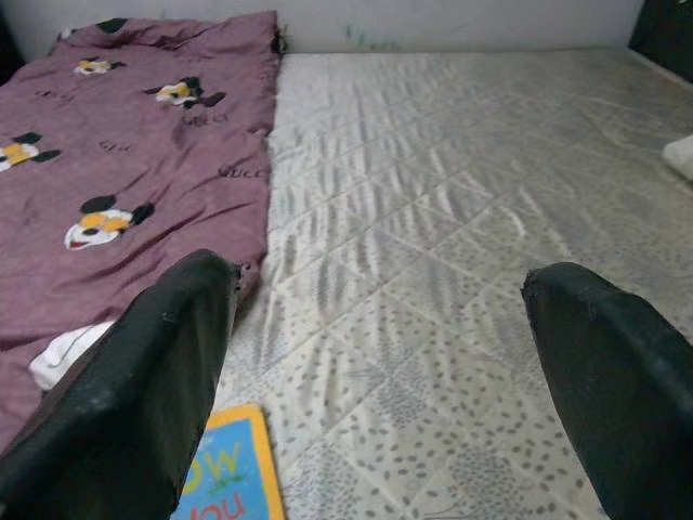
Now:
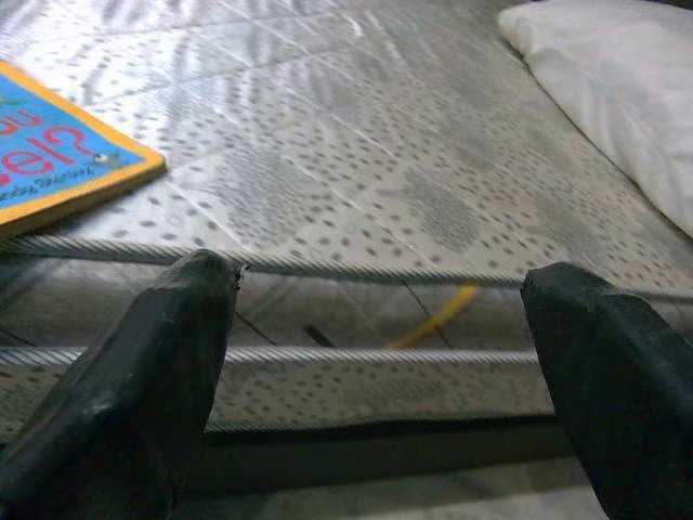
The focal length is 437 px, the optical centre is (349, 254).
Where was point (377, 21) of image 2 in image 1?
[535, 199]
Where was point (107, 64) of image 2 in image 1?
[334, 364]
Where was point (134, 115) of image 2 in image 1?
[368, 427]
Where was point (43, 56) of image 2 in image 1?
[291, 372]
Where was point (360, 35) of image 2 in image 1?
[524, 230]
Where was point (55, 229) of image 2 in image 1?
out of view
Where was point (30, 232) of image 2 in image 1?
out of view
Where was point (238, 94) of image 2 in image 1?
[440, 369]
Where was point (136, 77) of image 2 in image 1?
[358, 374]
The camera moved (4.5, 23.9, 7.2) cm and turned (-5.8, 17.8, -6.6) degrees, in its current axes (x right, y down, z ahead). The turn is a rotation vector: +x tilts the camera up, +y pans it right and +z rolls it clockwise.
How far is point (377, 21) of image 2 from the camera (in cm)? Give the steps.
In image 1: (535, 199)
Lens distortion: small
With the camera's turn undone = (535, 199) rotated by (5.8, -17.8, 6.6) degrees = (398, 172)
Disparity in y = 172 - 21 = 151 px
Pixels from centre = 172 - 254 = -82 px
Depth = (focal length × move down - pixels from centre × move ahead) / disparity = (437 × 23.9 - (-82) × 7.2) / 151 = (10444.3 - (-590.4)) / 151 = 11034.7 / 151 = 73.1 cm
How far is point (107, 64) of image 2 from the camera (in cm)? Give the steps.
In image 1: (334, 364)
Lens distortion: small
With the camera's turn undone = (334, 364) rotated by (5.8, -17.8, 6.6) degrees = (183, 313)
Disparity in y = 313 - 64 = 249 px
Pixels from centre = 313 - 254 = 59 px
Depth = (focal length × move down - pixels from centre × move ahead) / disparity = (437 × 23.9 - 59 × 7.2) / 249 = (10444.3 - 424.8) / 249 = 10019.5 / 249 = 40.2 cm
